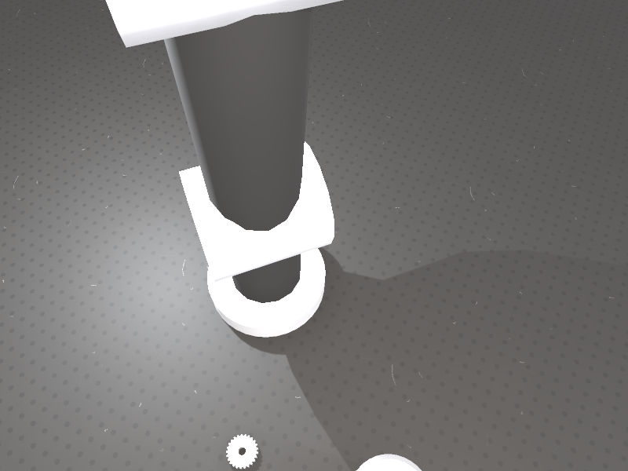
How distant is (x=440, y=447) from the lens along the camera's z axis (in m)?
0.488

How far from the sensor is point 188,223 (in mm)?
625

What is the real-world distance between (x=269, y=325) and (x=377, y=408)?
0.146 m

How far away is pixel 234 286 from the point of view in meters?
0.540

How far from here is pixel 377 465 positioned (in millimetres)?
367

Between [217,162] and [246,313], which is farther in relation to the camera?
[246,313]

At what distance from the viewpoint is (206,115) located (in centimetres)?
26.7

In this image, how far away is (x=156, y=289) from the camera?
0.575 meters

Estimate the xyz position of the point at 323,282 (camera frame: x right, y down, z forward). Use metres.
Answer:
(0.011, 0.055, 0.548)

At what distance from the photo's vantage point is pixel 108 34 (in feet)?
2.707

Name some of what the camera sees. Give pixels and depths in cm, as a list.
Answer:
- gear (247, 456): 47.4 cm

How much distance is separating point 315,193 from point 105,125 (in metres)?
0.461

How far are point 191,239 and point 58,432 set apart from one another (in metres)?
0.256

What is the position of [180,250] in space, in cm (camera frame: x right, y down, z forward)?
(-17.0, 1.9, 60.3)

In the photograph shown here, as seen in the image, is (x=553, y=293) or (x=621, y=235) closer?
(x=553, y=293)

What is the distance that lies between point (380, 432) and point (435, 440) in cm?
5.7

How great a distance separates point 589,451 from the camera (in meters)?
0.488

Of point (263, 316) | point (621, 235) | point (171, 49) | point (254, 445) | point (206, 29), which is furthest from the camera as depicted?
point (621, 235)
